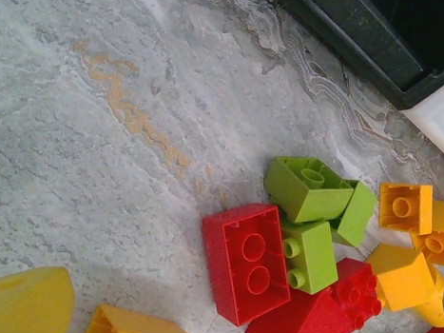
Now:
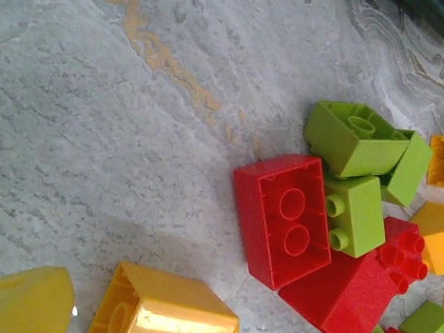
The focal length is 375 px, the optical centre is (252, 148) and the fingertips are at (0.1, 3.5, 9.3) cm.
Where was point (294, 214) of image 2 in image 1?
[255, 256]
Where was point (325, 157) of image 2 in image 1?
[282, 205]
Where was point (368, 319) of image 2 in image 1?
out of view
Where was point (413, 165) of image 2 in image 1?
[359, 210]
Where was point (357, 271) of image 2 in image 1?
[313, 307]
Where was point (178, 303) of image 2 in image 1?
out of view
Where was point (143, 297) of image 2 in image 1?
[121, 332]
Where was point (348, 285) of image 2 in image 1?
[306, 321]
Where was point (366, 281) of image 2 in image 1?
[323, 316]
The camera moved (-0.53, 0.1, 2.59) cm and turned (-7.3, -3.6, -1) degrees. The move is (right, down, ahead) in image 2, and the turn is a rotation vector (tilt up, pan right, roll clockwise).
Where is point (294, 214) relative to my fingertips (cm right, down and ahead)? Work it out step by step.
In image 1: (255, 256)
Lens distortion: small
Without the rotation = (255, 256) rotated by (7.3, 3.6, 1) degrees = (277, 206)
Parallax in x = 277 - 294 = -17 px
Pixels from centre = 277 - 252 = 25 px
Depth = (focal length * move right - pixels from centre * move ahead) / parallax = (375 * (-0.53) - 25 * 2.59) / (-17) = (-198.75 - 64.75) / (-17) = -263.5 / (-17) = 15.5 cm
Right of the camera = (x - centre x) * depth / focal length = (294 - 252) * 15.5 / 375 = 1.7 cm
Down from the camera = (y - centre y) * depth / focal length = (214 - 148) * 15.5 / 375 = 2.7 cm
From the fingertips = (right, down, depth) - fingertips = (1.7, 2.7, 15.5) - (0.1, 3.5, 9.3) = (1.6, -0.8, 6.2) cm
If I closed now, would that point be between the fingertips? no
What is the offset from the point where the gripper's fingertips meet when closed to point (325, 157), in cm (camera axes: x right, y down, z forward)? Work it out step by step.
In image 1: (282, 205)
Lens distortion: small
Without the rotation = (282, 205) rotated by (7.3, 3.6, 1) degrees = (305, 158)
Parallax in x = 305 - 325 = -20 px
Pixels from centre = 305 - 252 = 53 px
Depth = (focal length * move right - pixels from centre * move ahead) / parallax = (375 * (-0.53) - 53 * 2.59) / (-20) = (-198.75 - 137.27) / (-20) = -336.02 / (-20) = 16.8 cm
Right of the camera = (x - centre x) * depth / focal length = (325 - 252) * 16.8 / 375 = 3.3 cm
Down from the camera = (y - centre y) * depth / focal length = (157 - 148) * 16.8 / 375 = 0.4 cm
From the fingertips = (right, down, depth) - fingertips = (3.3, 0.4, 16.8) - (0.1, 3.5, 9.3) = (3.2, -3.1, 7.5) cm
If I closed now, would that point be between the fingertips? no
